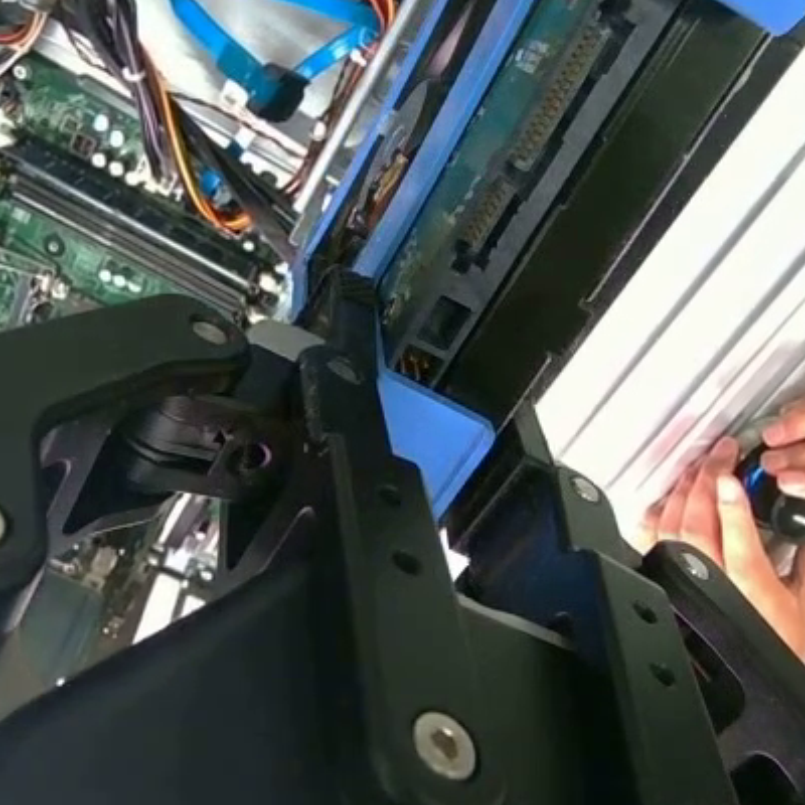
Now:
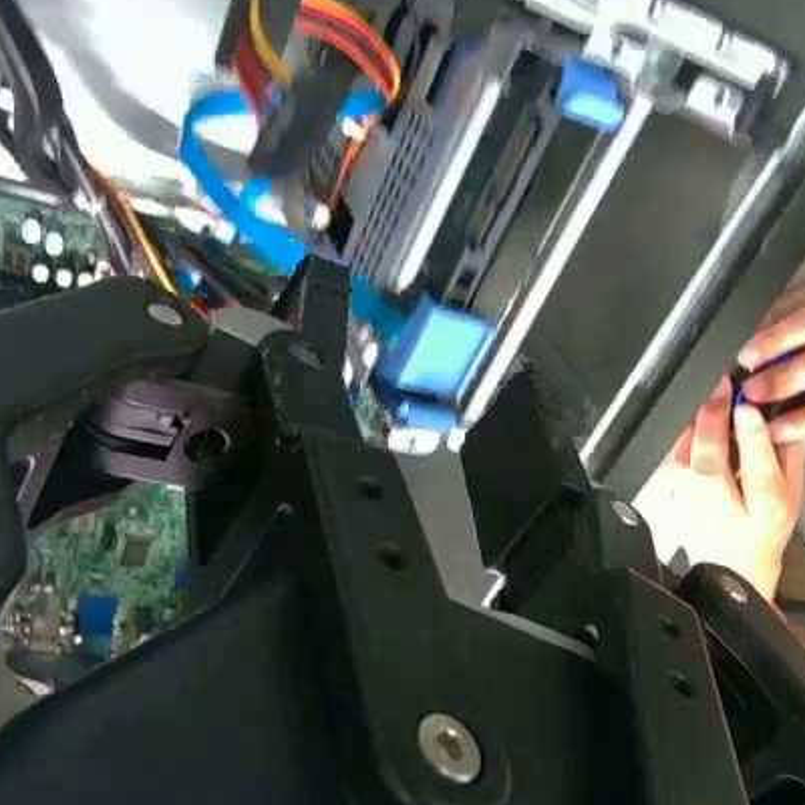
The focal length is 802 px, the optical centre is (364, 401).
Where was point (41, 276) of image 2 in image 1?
[99, 162]
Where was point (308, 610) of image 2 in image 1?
on the gripper
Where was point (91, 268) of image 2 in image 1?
[137, 164]
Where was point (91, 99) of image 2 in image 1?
[179, 34]
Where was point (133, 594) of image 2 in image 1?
hidden
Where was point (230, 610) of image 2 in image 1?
on the gripper
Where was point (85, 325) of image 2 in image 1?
on the gripper
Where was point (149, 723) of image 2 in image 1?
on the gripper
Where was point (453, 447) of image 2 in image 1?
hidden
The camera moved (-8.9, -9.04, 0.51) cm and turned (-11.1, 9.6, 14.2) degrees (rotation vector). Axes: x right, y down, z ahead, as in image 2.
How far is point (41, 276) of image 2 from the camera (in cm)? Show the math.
Same point in image 1: (99, 162)
Lens distortion: small
Without the rotation = (99, 162) rotated by (11.1, -9.6, -14.2) degrees = (-169, 58)
Disparity in y = 58 - 276 = -218 px
Pixels from centre = 58 - 401 = -343 px
Depth = (focal length * move down - pixels from centre * move ahead) / disparity = (802 * (-9.04) - (-343) * 0.51) / (-218) = (-7250.08 - (-174.93)) / (-218) = -7075.15 / (-218) = 32.5 cm
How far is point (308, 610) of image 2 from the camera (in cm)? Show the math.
Same point in image 1: it moves with the camera, so can't triangulate
Depth by eye ≈ 7.7 cm
